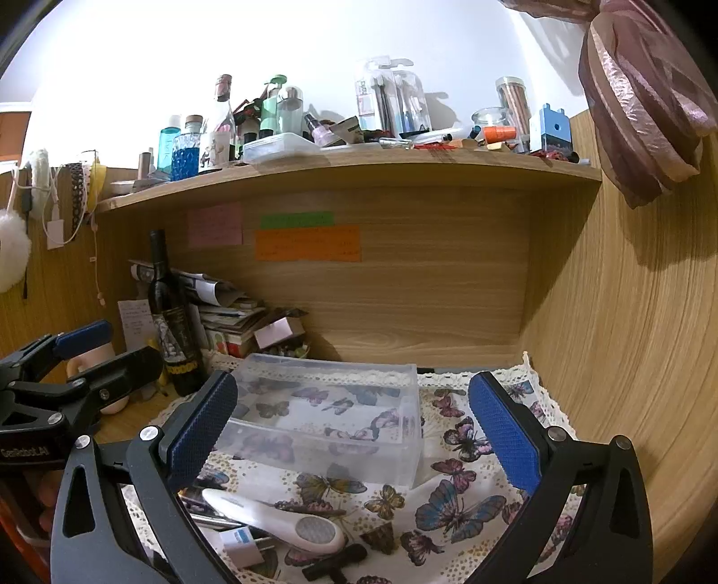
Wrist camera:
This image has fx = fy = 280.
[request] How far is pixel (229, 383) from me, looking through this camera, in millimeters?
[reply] Looks like 98 millimeters.
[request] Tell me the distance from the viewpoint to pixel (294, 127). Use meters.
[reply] Roughly 0.350 meters from the viewpoint.
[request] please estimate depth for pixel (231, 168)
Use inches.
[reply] Close to 10.5 inches.
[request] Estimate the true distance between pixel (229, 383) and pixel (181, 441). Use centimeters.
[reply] Estimated: 3.6 centimeters.
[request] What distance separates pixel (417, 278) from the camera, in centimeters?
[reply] Its depth is about 48.9 centimeters.
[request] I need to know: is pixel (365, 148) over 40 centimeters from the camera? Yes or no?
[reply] No
